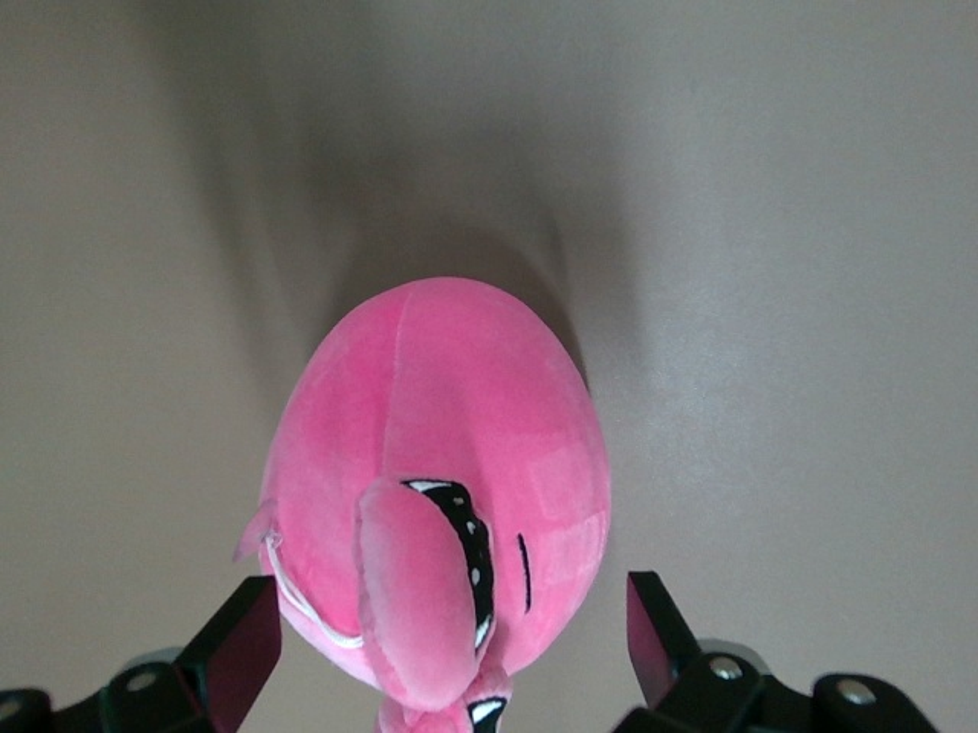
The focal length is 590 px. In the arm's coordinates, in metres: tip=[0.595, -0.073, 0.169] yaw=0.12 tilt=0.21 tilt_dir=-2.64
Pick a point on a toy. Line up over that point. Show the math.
Toy: at (430, 526)
Where the gripper would land: (453, 584)
Offset right in the image ~ -0.005 m
Offset up in the image ~ 0.019 m
Image right, in the arm's axes = (cos(yaw), sin(yaw)) = (cos(0.12), sin(0.12)) = (0.993, 0.120)
Image up, in the arm's axes = (-sin(yaw), cos(yaw)) = (-0.120, 0.993)
Move = offset right * image right + offset up * image up = -0.005 * (0.993, 0.120) + 0.019 * (-0.120, 0.993) = (-0.007, 0.018) m
Goal = tip + move = (0.595, -0.073) + (-0.007, 0.018) = (0.588, -0.055) m
Length of the move = sqrt((-0.007)**2 + 0.018**2) = 0.019 m
Lined up to begin with (within 0.02 m)? 0.019 < 0.02, so yes
